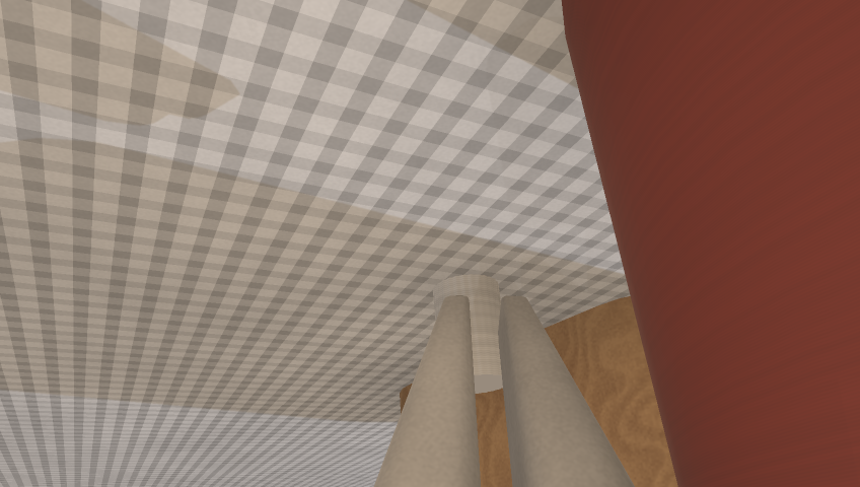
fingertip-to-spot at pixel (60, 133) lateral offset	left by 0.076 meters
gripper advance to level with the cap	0.029 meters
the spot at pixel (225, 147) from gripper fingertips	0.059 meters
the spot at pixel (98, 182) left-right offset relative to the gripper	left by 0.076 meters
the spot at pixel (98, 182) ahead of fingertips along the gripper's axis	0.015 meters
